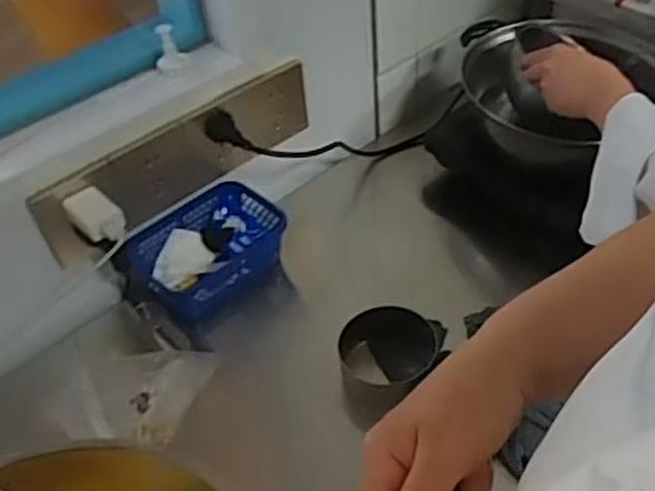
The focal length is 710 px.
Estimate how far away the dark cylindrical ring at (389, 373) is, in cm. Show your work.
Edge pixels: (368, 309), (367, 428)
Actual size ≈ 12.6 cm
Size in the image = √((368 − 367)² + (428 − 309)²) = 119 px
Distance from the camera = focal length × actual size ÷ size in the image = 710 × 12.6 ÷ 119 = 75.2 cm
